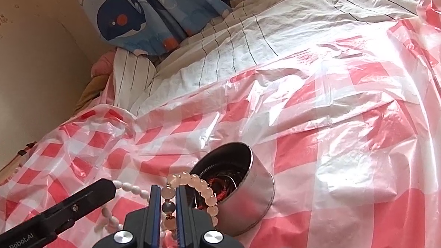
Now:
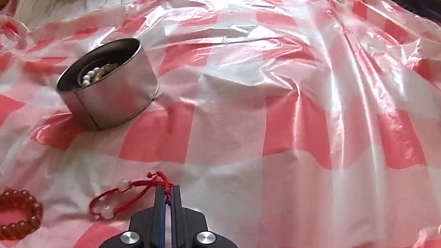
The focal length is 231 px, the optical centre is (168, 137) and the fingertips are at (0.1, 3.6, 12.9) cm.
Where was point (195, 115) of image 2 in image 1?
[312, 223]
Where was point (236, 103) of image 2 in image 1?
[349, 208]
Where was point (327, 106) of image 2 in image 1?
[427, 188]
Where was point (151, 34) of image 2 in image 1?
[258, 123]
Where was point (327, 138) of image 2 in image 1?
[423, 232]
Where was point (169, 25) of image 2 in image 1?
[273, 108]
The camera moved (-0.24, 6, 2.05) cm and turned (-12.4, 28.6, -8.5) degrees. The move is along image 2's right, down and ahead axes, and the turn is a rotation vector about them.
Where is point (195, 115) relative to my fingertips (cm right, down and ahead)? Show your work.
In image 1: (312, 223)
Lens distortion: too large to triangulate
Depth by eye ≈ 18.1 cm
Right of the camera = (x − centre x) × depth / focal length = (195 − 168) × 18.1 / 231 = 2.1 cm
Down from the camera = (y − centre y) × depth / focal length = (115 − 137) × 18.1 / 231 = -1.7 cm
Offset = (right, down, depth) − fingertips = (2.1, -1.7, 18.1) − (0.1, 3.6, 12.9) = (2.0, -5.3, 5.2) cm
Between the fingers? no
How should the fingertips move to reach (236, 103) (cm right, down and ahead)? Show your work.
In image 1: (349, 208)
Lens distortion: too large to triangulate
Depth by eye ≈ 17.7 cm
Right of the camera ≈ 5.5 cm
Down from the camera ≈ -2.7 cm
Offset = (right, down, depth) − fingertips = (5.5, -2.7, 17.7) − (0.1, 3.6, 12.9) = (5.4, -6.3, 4.8) cm
Between the fingers? no
